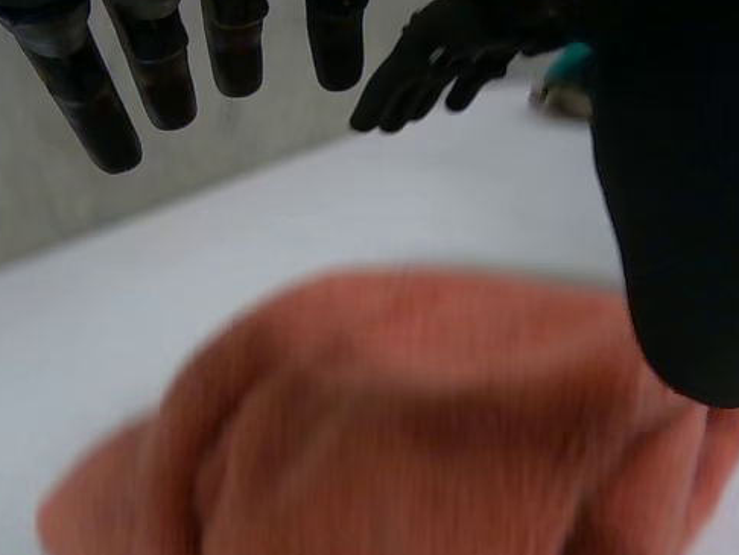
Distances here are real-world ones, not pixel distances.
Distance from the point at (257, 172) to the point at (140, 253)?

8 inches

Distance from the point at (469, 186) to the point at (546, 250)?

6 inches

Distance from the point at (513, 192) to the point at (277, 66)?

13 inches

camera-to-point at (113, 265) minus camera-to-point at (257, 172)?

-7 inches

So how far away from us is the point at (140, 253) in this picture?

22 inches

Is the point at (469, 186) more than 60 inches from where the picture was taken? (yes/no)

no

